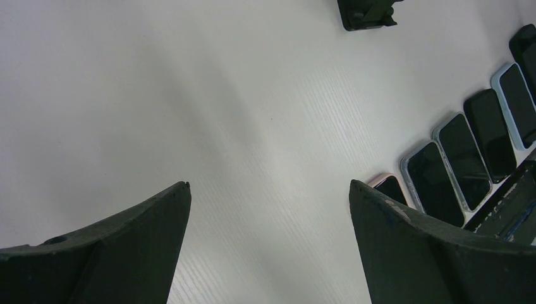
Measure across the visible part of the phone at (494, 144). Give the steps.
Physical size ≈ 15.2 cm
Edge pixels: (477, 93), (505, 177)
Size in the image = sqrt((505 - 477)^2 + (177 - 93)^2) = 89 px
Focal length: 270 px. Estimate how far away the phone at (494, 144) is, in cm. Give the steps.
Distance = focal length * physical size / size in the image = 270 * 15.2 / 89 = 46.1 cm
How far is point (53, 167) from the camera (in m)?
0.225
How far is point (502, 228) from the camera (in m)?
0.464
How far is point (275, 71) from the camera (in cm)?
30.7
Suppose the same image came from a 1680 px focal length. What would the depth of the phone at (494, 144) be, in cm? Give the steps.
Distance = focal length * physical size / size in the image = 1680 * 15.2 / 89 = 286.9 cm
